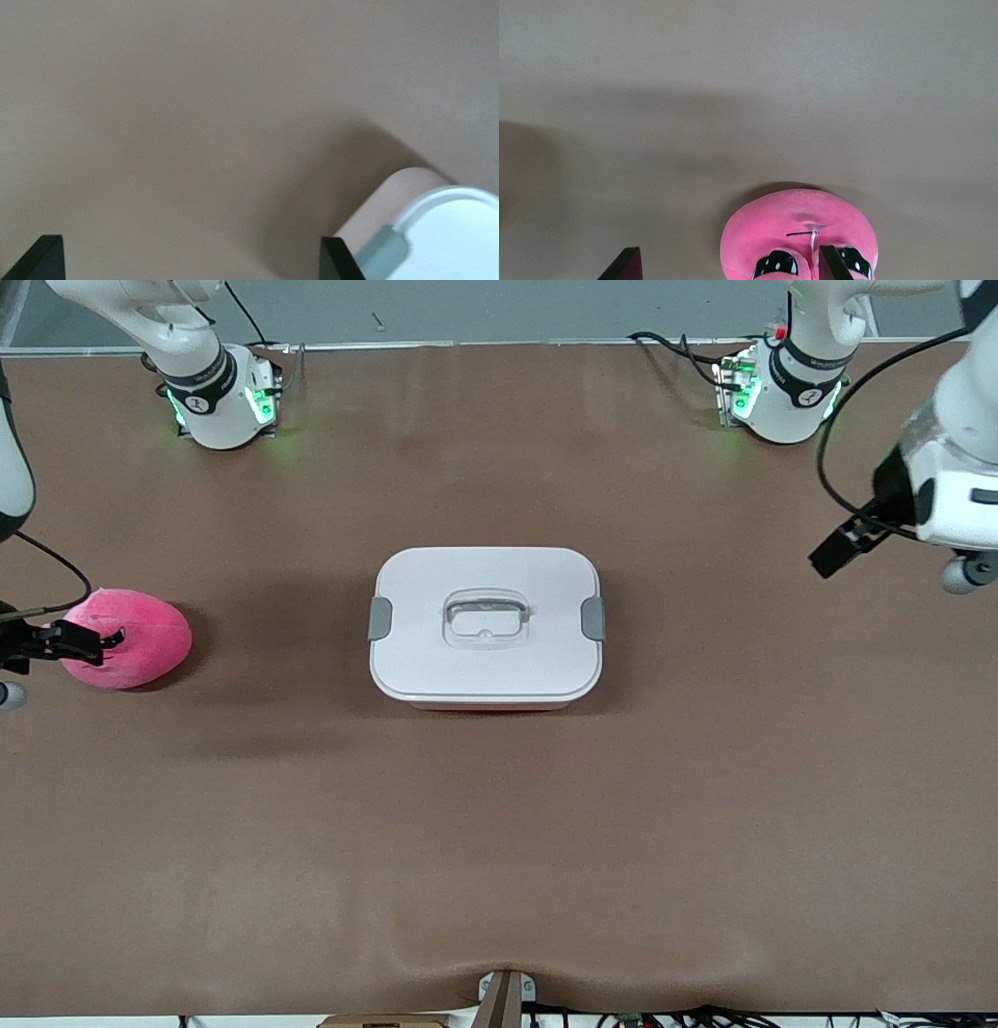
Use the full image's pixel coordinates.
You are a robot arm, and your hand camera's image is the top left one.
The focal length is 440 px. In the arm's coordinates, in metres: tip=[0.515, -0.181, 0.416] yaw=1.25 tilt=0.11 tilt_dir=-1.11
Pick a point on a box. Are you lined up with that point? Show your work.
Box: at (467, 254)
Spot straight below the gripper: (235, 91)
Offset right in the image ≈ 0.240 m
Offset up in the image ≈ -0.146 m
Image right, in the arm's axes = (cos(yaw), sin(yaw)) = (cos(1.25), sin(1.25)) = (0.315, 0.949)
Image up, in the arm's axes = (-sin(yaw), cos(yaw)) = (-0.949, 0.315)
Move = offset right × image right + offset up × image up = 0.240 × (0.315, 0.949) + (-0.146) × (-0.949, 0.315) = (0.214, 0.182) m
Goal = tip + move = (0.515, -0.181) + (0.214, 0.182) = (0.729, 0.001) m
Length of the move = √(0.214² + 0.182²) = 0.281 m
Lined up (within 0.02 m)? 0.281 ≥ 0.02, so no
